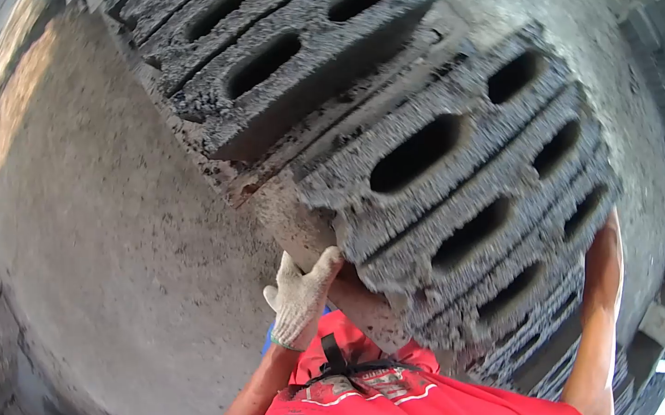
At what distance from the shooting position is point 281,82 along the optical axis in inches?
8.65

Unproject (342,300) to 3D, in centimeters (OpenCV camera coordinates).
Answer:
(1.2, 12.5, 36.7)

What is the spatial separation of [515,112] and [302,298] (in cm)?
29.5

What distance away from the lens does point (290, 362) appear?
326 mm

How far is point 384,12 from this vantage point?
8.32 inches

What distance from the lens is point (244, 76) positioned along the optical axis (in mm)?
233

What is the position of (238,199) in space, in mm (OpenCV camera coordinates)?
(-134, -9, 389)

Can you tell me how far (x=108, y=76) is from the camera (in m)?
1.29

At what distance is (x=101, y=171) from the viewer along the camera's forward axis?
1.29 meters

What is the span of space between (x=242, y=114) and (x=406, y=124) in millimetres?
135

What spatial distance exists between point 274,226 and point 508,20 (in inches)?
62.74

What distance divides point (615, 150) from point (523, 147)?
6.031ft

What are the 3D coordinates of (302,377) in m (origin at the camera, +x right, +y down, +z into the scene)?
(-0.058, 0.297, 0.431)

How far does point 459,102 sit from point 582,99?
15.4 centimetres

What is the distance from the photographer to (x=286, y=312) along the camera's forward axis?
1.073 ft

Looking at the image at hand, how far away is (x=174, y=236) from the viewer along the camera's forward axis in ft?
4.36

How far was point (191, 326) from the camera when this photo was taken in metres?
1.36

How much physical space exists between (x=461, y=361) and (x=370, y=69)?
1.224ft
